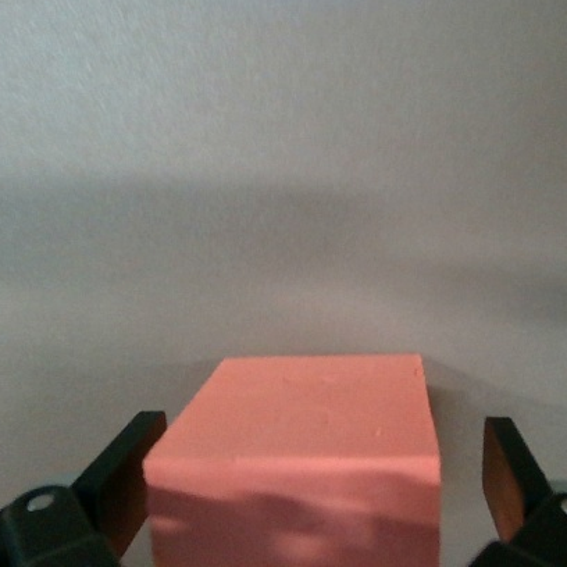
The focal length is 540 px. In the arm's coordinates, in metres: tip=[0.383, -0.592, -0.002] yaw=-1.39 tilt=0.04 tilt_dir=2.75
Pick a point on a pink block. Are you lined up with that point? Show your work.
Pink block: at (298, 462)
Going straight down, the gripper lands at: (327, 438)
Gap right in the picture ~ -0.001 m
Gap up in the picture ~ 0.025 m, after correcting for the viewing angle (in raw pixels, the point is below the landing spot)
Picture right, in the arm's axes = (cos(yaw), sin(yaw)) = (cos(-1.39), sin(-1.39)) = (0.180, -0.984)
Picture up, in the arm's axes = (-sin(yaw), cos(yaw)) = (0.984, 0.180)
Move = gap right * picture right + gap up * picture up = -0.001 * (0.180, -0.984) + 0.025 * (0.984, 0.180) = (0.024, 0.005) m
Target = tip + move = (0.383, -0.592) + (0.024, 0.005) = (0.407, -0.587) m
Length of the move = sqrt(0.024**2 + 0.005**2) = 0.025 m
Lined up (within 0.02 m)? 0.025 >= 0.02, so no
